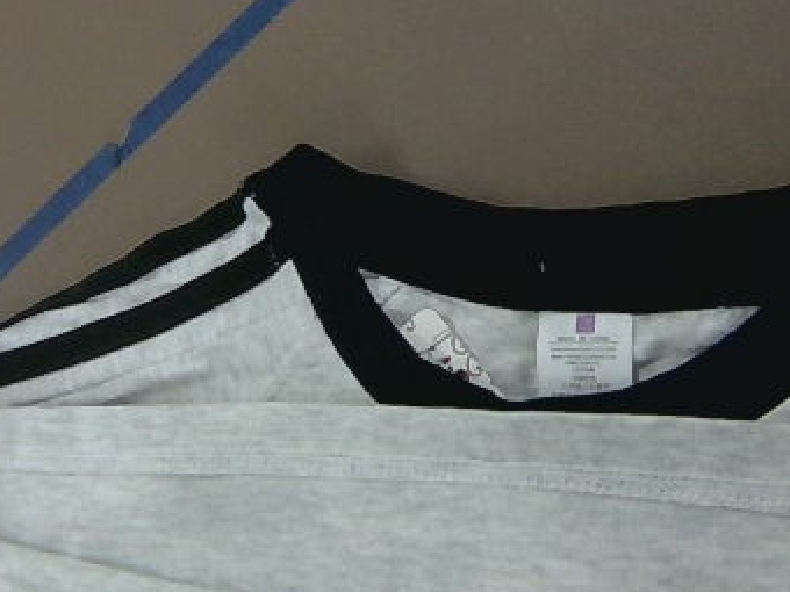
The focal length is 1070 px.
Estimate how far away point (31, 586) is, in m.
0.351
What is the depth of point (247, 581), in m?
0.319
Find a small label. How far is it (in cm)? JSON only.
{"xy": [584, 351], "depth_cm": 28.8}
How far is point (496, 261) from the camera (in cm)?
30.2
